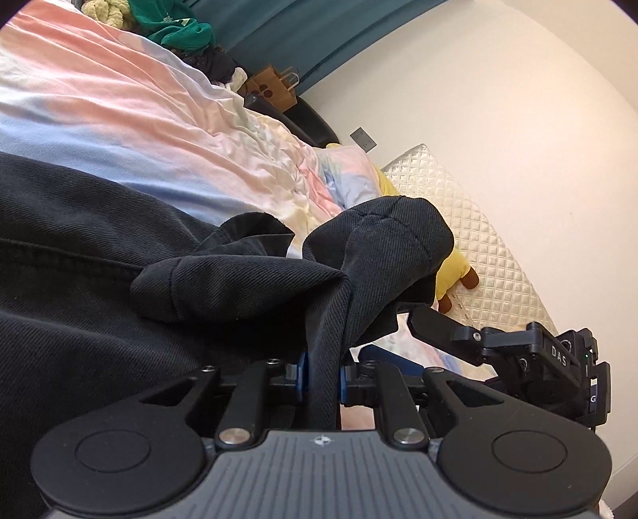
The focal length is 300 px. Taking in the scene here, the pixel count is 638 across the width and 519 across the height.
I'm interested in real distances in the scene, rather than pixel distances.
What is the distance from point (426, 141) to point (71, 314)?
1755 millimetres

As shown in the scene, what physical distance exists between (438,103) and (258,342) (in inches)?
72.69

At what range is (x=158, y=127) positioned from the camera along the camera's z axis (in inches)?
10.40

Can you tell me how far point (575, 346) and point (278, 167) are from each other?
0.549 m

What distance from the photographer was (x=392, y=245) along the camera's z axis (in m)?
0.130

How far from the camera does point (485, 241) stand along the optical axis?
4.341 ft

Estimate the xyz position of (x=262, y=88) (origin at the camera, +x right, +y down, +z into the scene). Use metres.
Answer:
(-0.362, -1.104, 1.441)

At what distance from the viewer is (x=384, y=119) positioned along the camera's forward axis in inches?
63.49

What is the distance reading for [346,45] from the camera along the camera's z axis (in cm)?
163.8

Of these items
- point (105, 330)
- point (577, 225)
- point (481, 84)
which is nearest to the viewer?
point (105, 330)

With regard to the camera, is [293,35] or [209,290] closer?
[209,290]

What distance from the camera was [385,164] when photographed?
158.6 centimetres

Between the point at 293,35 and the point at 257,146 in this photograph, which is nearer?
the point at 257,146

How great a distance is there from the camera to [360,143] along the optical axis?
166.4 centimetres

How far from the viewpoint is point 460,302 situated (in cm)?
132.9

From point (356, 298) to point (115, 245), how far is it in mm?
130

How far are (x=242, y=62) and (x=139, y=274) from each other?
6.237ft

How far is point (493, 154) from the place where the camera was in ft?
4.348

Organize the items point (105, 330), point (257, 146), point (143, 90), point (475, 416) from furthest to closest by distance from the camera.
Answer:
point (257, 146) → point (143, 90) → point (105, 330) → point (475, 416)

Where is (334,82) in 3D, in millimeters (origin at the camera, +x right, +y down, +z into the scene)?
(72, -1395, 1789)

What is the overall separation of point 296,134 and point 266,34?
848 millimetres

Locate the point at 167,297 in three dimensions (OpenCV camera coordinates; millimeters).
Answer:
(-76, 9, 130)

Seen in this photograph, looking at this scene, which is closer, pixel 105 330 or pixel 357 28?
pixel 105 330
